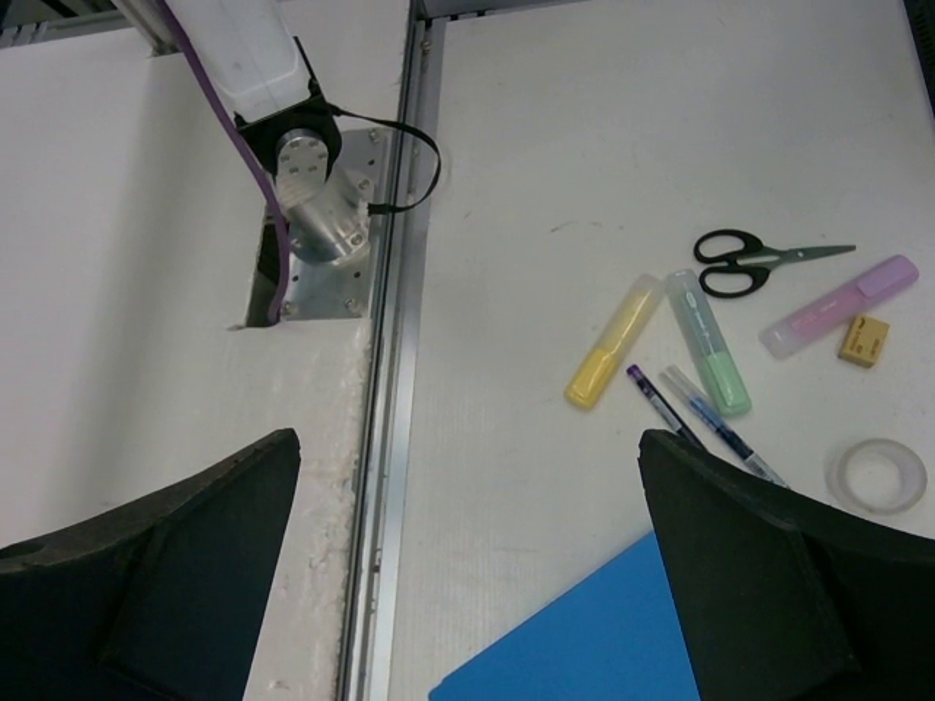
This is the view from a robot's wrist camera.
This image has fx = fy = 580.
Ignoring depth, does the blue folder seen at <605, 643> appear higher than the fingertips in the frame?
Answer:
No
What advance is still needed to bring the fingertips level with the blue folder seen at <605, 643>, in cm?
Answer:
Approximately 2.6cm
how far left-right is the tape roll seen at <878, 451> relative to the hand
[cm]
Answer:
26.0cm right
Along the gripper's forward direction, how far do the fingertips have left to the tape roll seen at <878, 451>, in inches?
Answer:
Approximately 4.4in
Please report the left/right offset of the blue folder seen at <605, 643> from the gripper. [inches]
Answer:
3.5in right
